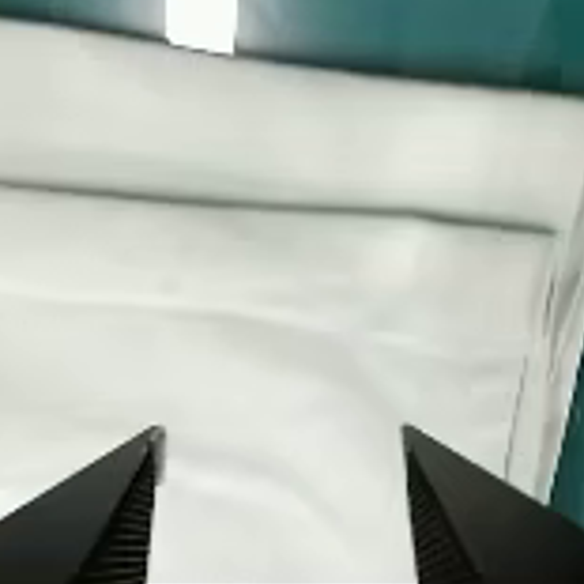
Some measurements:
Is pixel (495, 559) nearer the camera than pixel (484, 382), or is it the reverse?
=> Pixel (495, 559).
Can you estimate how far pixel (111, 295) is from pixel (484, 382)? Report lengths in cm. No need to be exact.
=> 11 cm.
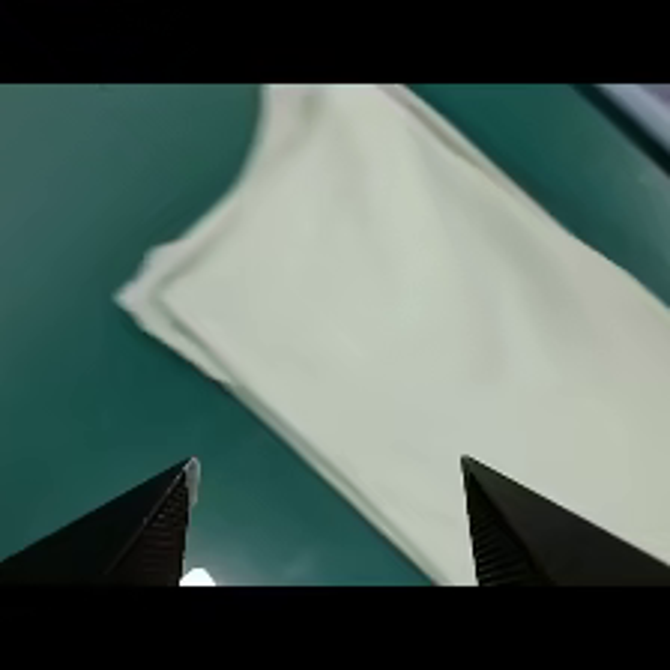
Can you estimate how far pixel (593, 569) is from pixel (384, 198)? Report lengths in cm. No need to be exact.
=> 32 cm.
